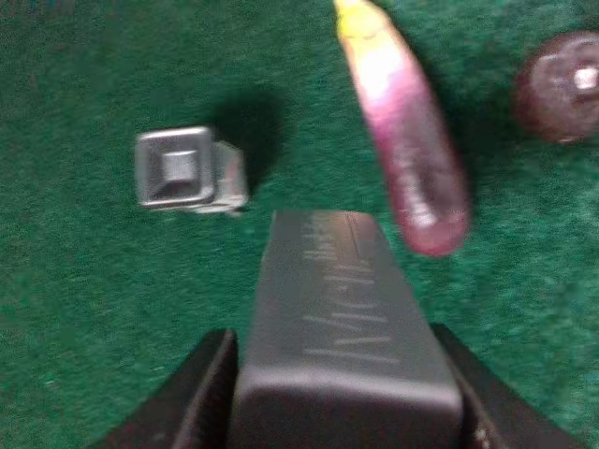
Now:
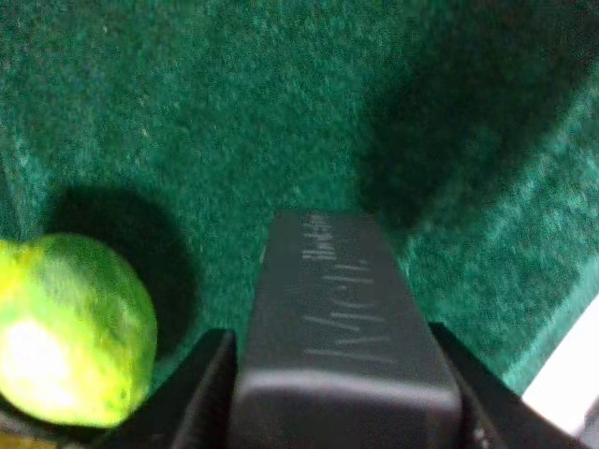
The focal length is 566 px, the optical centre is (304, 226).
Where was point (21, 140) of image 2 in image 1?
hidden
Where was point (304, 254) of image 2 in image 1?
moved
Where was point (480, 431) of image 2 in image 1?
on the gripper
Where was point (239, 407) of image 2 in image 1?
on the gripper
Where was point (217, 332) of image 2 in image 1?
on the gripper
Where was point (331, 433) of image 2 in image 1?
on the gripper
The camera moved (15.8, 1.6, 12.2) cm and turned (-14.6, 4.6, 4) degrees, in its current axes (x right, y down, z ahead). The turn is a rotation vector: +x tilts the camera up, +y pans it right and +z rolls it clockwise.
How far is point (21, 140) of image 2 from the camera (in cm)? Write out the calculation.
Match in image 1: hidden, so can't triangulate
Estimated depth ~ 22.9 cm
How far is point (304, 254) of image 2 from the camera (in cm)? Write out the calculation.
Match in image 1: it moved, so can't triangulate
Estimated depth ~ 11.7 cm
